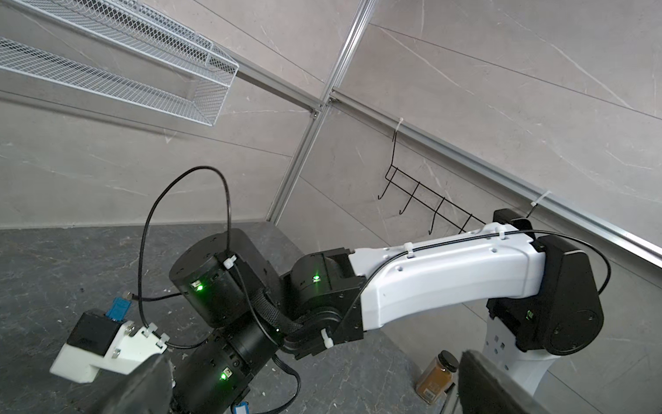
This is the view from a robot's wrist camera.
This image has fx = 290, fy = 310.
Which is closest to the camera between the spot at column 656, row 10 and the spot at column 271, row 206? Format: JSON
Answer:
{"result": "spot at column 656, row 10"}
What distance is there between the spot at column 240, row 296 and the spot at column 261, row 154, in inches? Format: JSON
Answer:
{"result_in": 27.6}
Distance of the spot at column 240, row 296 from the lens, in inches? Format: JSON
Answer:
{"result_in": 10.0}
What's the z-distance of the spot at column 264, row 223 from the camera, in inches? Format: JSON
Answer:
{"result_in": 39.8}
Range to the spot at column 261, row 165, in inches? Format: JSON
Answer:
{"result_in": 36.4}
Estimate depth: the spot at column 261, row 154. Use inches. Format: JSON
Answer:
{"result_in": 35.6}
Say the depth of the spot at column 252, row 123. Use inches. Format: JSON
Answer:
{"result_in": 32.3}
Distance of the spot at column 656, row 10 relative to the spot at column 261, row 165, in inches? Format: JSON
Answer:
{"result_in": 36.9}
